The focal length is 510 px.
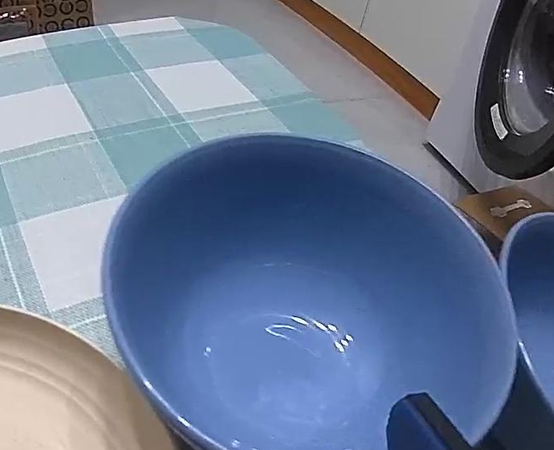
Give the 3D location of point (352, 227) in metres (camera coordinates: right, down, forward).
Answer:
(0.040, 0.001, 0.266)

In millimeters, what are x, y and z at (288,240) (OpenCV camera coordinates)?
(6, 8, 272)

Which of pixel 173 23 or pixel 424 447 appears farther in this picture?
pixel 173 23

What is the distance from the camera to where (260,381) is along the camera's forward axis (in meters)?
0.245

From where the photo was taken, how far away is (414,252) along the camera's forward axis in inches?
9.92

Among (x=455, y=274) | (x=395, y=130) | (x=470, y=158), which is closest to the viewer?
(x=455, y=274)

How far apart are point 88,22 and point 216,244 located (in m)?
1.054

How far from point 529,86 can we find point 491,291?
3.068 feet

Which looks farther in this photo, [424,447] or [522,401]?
[522,401]

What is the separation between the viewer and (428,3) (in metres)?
1.279

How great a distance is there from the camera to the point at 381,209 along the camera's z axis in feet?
0.845

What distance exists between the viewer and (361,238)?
0.266m

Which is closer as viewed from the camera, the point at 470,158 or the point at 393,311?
the point at 393,311

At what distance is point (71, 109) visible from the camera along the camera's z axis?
0.381 meters

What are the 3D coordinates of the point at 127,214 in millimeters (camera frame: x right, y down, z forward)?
(-59, -4, 196)

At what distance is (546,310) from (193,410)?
0.781 feet

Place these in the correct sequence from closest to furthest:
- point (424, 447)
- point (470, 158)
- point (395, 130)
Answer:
1. point (424, 447)
2. point (470, 158)
3. point (395, 130)

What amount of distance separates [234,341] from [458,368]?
11.2 cm

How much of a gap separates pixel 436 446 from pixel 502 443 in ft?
0.634

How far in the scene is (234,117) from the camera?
16.55 inches

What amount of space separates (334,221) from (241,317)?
6.9cm

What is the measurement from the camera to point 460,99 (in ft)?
3.838

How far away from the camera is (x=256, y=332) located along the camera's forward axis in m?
0.262
